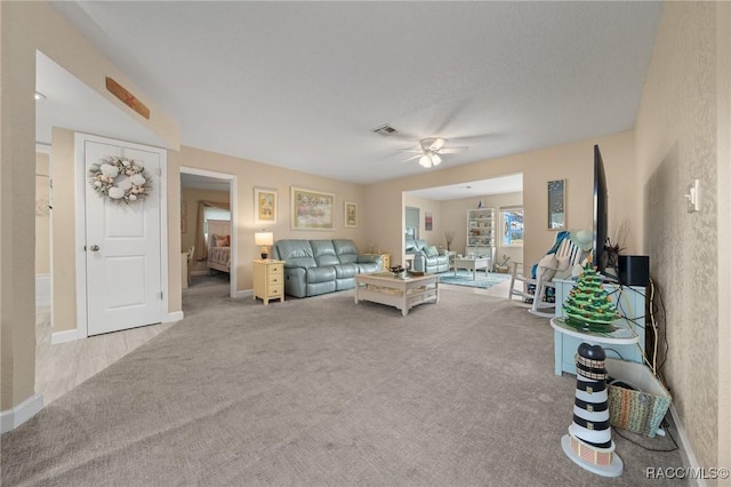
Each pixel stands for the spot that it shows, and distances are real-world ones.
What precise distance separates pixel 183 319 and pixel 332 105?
316 cm

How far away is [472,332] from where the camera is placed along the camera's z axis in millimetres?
2971

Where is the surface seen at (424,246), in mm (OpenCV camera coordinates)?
(1718, 83, 7879)

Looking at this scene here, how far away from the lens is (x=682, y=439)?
127 cm

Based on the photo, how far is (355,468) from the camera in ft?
3.88

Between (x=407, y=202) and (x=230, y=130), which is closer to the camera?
(x=230, y=130)

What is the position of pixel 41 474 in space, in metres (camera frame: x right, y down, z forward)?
(-1.39, 0.99, 1.16)

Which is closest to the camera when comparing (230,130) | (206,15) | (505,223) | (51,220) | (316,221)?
(206,15)

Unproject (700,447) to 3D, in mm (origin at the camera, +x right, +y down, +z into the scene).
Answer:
(1354, 824, 1090)

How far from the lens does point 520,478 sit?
1129mm

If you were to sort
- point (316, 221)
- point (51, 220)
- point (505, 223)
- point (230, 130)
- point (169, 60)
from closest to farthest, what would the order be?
point (169, 60) < point (51, 220) < point (230, 130) < point (316, 221) < point (505, 223)

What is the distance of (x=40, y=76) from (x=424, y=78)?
281 centimetres

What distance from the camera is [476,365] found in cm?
218

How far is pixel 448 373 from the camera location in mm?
2045

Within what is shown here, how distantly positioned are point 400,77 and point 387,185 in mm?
4195

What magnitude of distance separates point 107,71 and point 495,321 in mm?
4490

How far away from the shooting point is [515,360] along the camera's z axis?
2.25m

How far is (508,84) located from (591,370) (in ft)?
7.84

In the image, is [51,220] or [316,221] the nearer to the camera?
[51,220]

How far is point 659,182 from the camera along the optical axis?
1.90 meters

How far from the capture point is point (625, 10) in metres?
1.69

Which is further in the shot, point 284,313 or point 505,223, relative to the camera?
point 505,223

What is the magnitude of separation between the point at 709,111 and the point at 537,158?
3.67 meters
